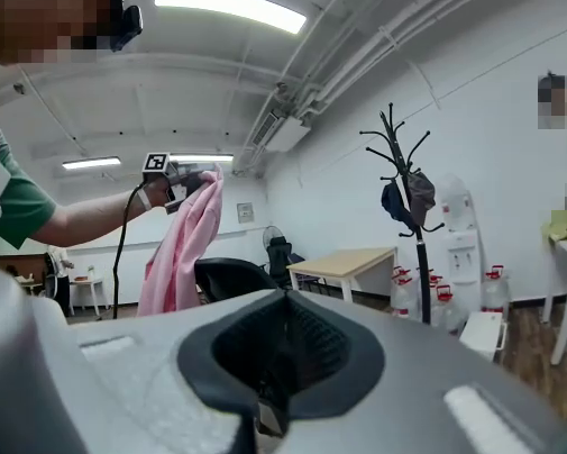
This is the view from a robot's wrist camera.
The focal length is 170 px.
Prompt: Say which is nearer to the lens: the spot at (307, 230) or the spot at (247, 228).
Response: spot at (307, 230)

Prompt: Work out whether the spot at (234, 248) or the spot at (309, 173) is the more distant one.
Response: spot at (234, 248)

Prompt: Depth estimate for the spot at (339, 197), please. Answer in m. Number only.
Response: 2.63

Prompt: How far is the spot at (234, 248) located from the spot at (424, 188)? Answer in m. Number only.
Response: 4.59

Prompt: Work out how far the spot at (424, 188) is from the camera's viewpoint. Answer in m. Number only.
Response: 0.68

